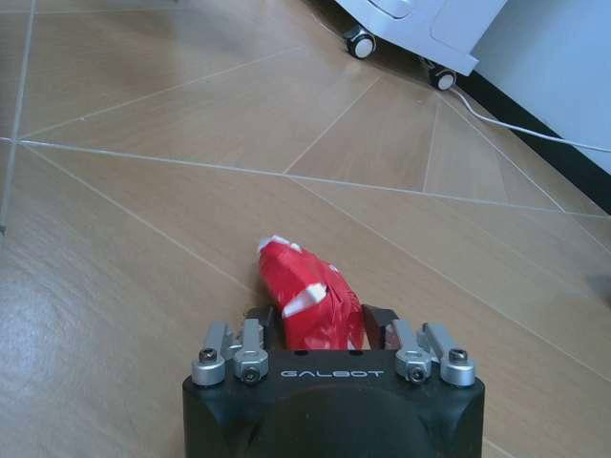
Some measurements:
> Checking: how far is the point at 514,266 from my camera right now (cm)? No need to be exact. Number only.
42
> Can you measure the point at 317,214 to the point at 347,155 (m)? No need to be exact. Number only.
0.14
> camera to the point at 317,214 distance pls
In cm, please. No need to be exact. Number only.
32
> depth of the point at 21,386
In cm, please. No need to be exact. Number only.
15
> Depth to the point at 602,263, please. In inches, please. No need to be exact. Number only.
22
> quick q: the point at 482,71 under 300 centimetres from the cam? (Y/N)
Y
